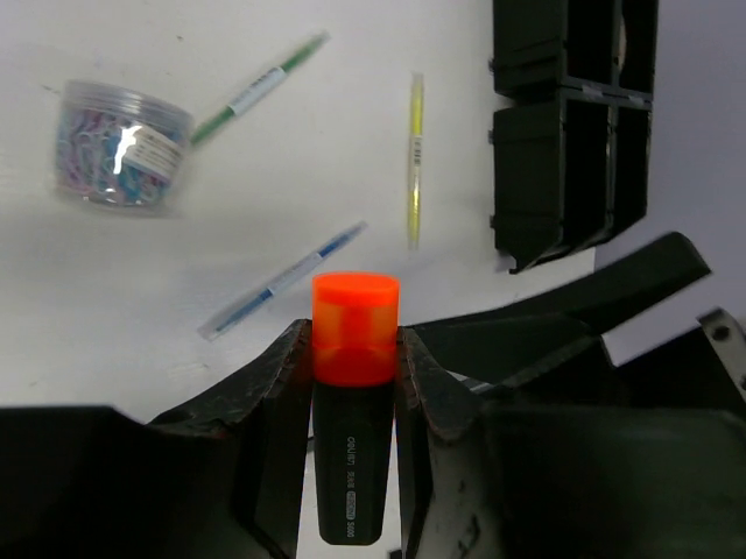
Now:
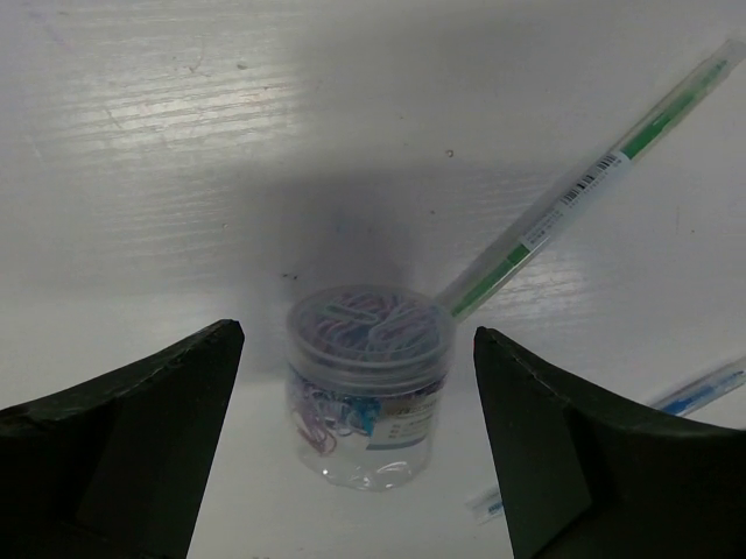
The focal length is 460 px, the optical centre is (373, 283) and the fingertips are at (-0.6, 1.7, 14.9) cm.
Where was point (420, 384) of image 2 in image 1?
[163, 128]
